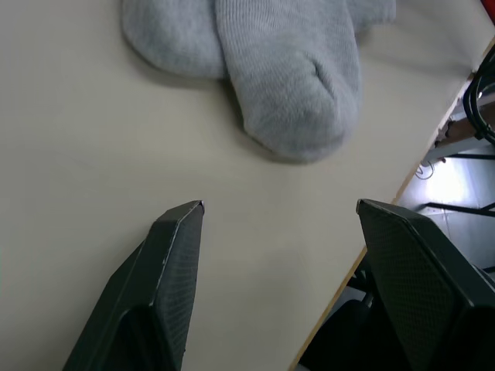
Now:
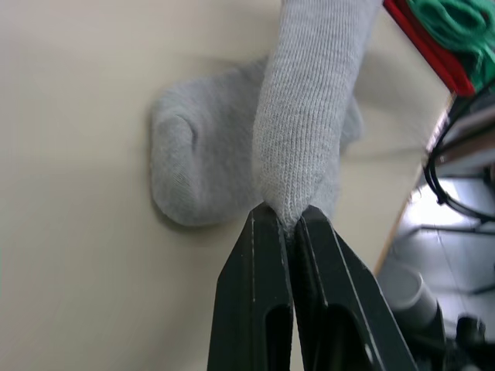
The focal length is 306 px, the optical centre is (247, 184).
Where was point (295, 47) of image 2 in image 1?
out of view
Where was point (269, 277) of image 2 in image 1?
on the gripper
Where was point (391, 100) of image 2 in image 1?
[437, 6]
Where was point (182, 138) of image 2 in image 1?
out of view
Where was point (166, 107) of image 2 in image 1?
out of view
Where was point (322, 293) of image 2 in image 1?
on the gripper
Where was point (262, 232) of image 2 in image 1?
on the gripper
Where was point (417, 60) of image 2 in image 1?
out of view
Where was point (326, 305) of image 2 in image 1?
on the gripper
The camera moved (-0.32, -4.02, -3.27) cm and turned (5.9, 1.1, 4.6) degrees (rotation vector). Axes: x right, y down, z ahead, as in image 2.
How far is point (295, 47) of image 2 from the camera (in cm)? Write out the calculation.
Match in image 1: out of view, so can't triangulate
Estimated depth ≈ 11.2 cm
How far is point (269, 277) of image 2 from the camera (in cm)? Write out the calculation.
Match in image 1: it moves with the camera, so can't triangulate
Estimated depth ≈ 6.3 cm
